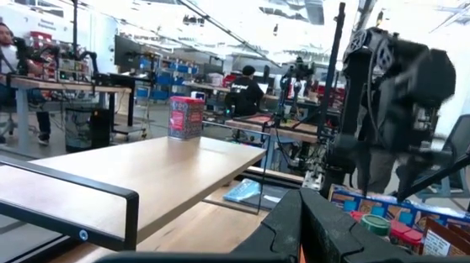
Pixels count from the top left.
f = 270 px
Q: Determine the lateral and vertical displacement of the end effector required to align it with the lid @ (375, 223) in the gripper's own frame. [centimeters] Format: JSON Positive means right and down.
A: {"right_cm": 13.7, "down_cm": 17.1}
Q: How far in front of the end effector tip, along its axis, is the lid @ (375, 223) in centimeters? Format: JSON
A: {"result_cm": 23.5}
